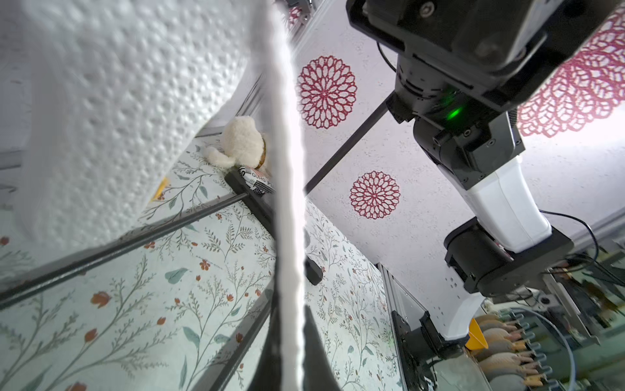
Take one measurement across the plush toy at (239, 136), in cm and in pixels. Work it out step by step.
Real size: about 12.1 cm
Endpoints: (236, 164), (242, 116)
Size in the image = sqrt((242 - 236)^2 + (164 - 116)^2) = 48 px
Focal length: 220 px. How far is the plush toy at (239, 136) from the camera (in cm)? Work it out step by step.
Distance from the camera = focal length * real size / size in the image = 220 * 12.1 / 48 = 55.5 cm
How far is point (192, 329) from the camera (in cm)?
26.2
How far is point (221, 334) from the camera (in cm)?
28.0
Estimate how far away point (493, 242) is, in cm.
35.2
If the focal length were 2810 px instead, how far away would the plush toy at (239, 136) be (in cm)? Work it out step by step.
Distance from the camera = focal length * real size / size in the image = 2810 * 12.1 / 48 = 708.4 cm
